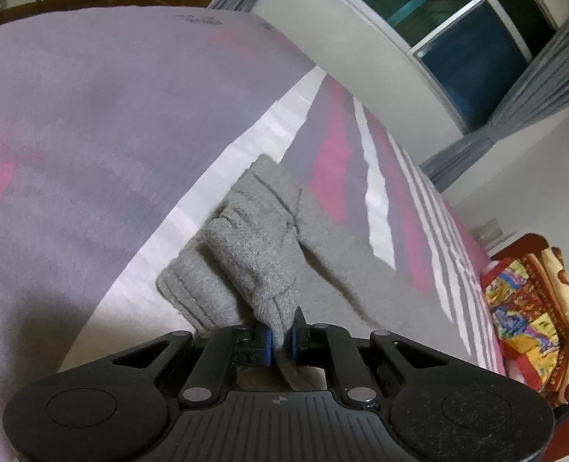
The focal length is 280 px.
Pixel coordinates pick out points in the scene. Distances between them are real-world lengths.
dist the point at (272, 294) to the point at (453, 92):
200.4 cm
the point at (393, 143)–the point at (388, 199) distance:
60.6 cm
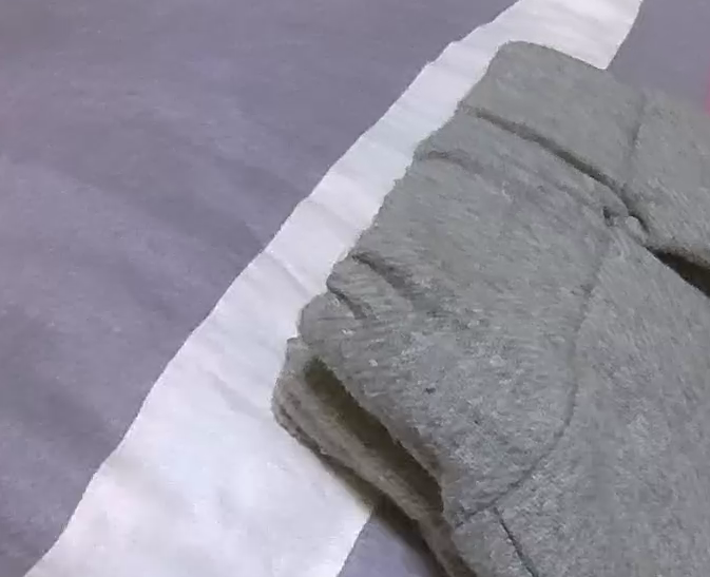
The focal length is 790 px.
dist the point at (656, 232) to the point at (560, 112):
5.0 cm
the point at (460, 552)–the point at (1, 223) distance:
13.4 cm
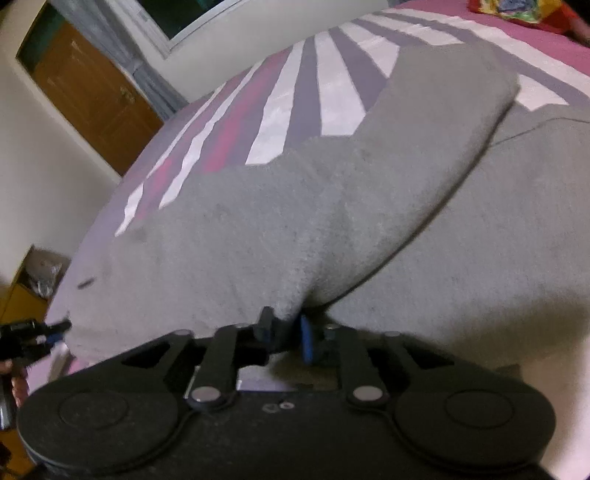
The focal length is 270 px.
dist the point at (245, 224) to the point at (79, 129):
239.1 cm
the point at (416, 218)–the point at (113, 53) distance:
201.2 cm
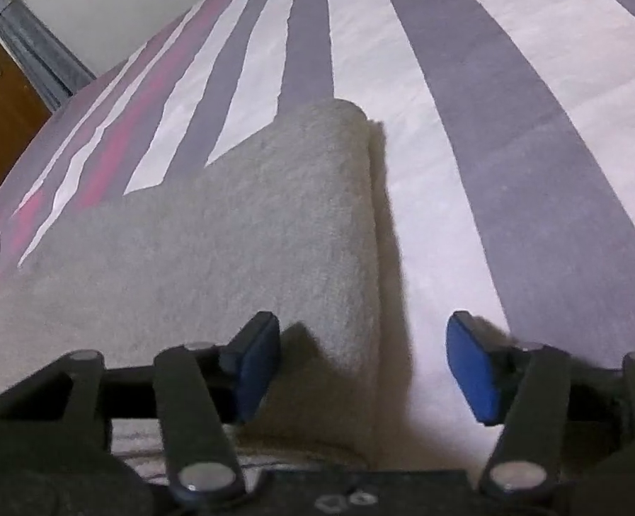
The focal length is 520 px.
dist the point at (117, 92) to the point at (231, 192):
76.8 cm
the point at (384, 127)–the point at (433, 23) distance:
9.8 cm
